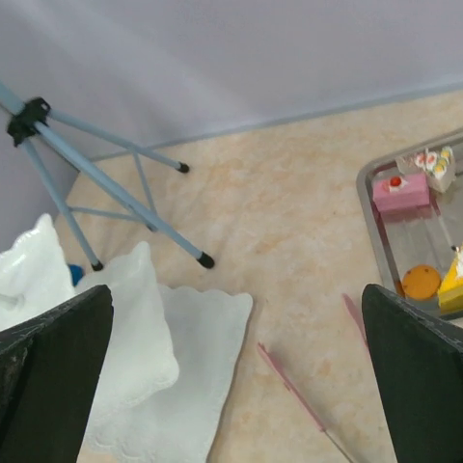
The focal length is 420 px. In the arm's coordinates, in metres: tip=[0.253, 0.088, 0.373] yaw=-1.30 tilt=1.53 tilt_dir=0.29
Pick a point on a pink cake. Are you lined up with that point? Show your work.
Pink cake: at (400, 192)
Spot straight below the gripper: (407, 455)
Offset right in the image ≈ 0.064 m
Offset up in the image ≈ 0.285 m
Image right, in the arm's axes = (cos(yaw), sin(yaw)) = (cos(-1.30), sin(-1.30)) = (0.267, -0.964)
Image up, in the arm's axes = (-sin(yaw), cos(yaw)) = (0.964, 0.267)
Move = offset right × image right + offset up × image up = 0.064 × (0.267, -0.964) + 0.285 × (0.964, 0.267) = (0.292, 0.014) m
Goal = tip + move = (0.253, 0.088) + (0.292, 0.014) = (0.545, 0.102) m
Length of the move = √(0.292² + 0.014²) = 0.292 m
Lined up (within 0.02 m)? 0.292 ≥ 0.02, so no
